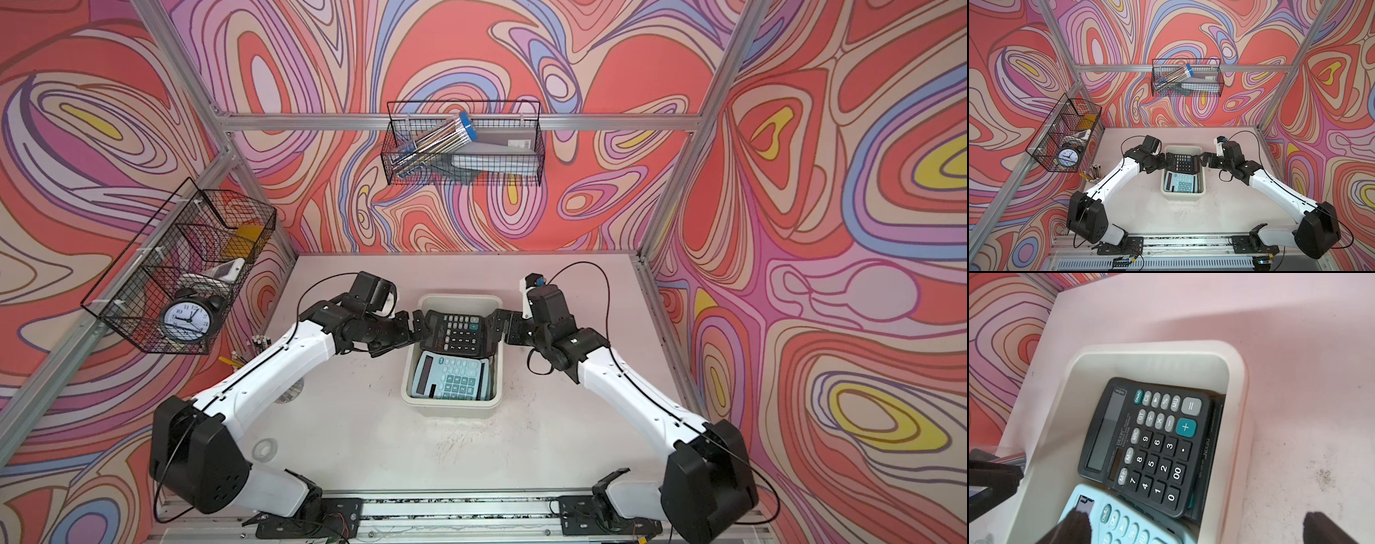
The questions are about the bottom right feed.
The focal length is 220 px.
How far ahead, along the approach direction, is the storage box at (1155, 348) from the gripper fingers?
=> Approx. 14.4 cm.
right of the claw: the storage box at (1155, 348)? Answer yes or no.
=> no
